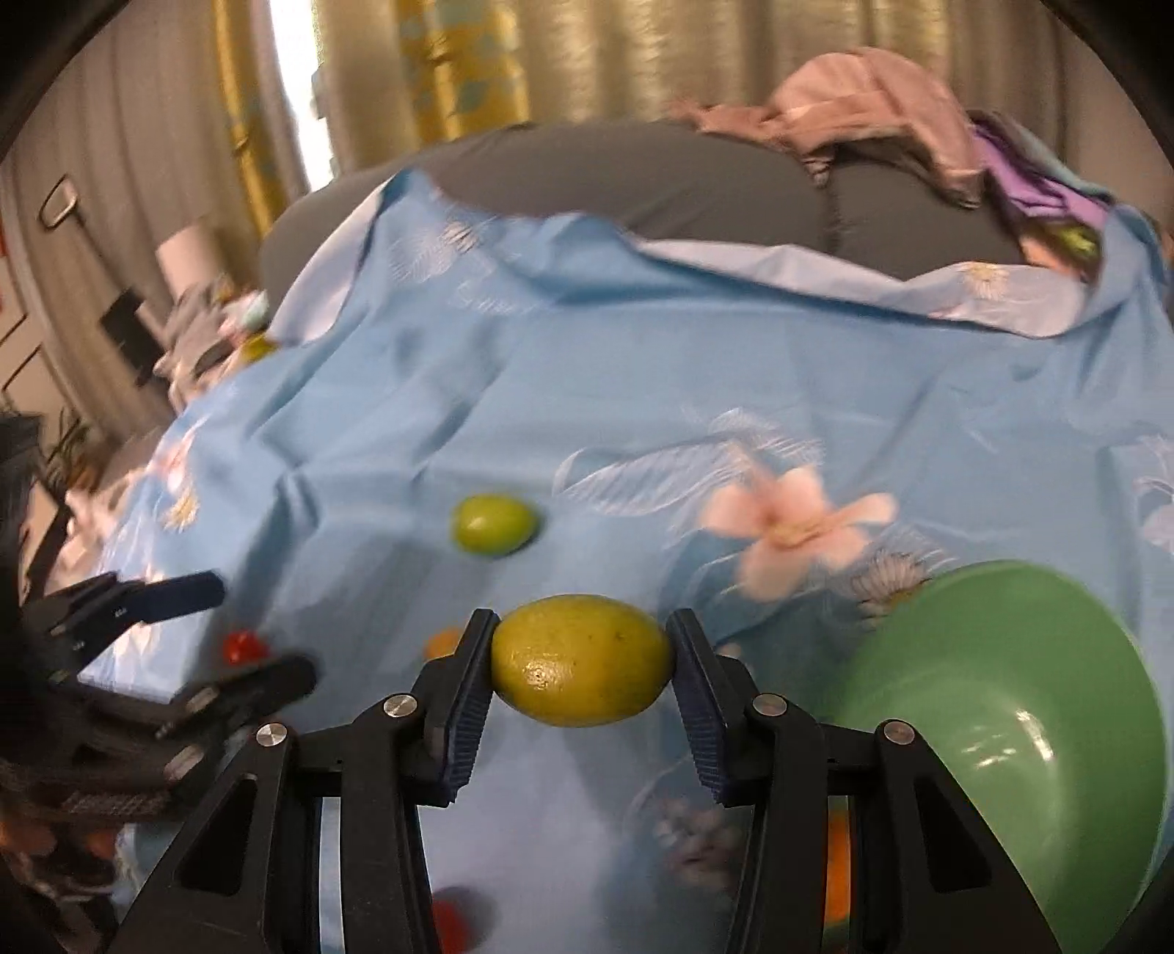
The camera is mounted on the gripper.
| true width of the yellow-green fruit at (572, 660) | 4 centimetres. |
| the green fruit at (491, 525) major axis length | 5 centimetres. |
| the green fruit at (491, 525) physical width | 3 centimetres. |
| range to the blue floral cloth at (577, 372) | 35 centimetres. |
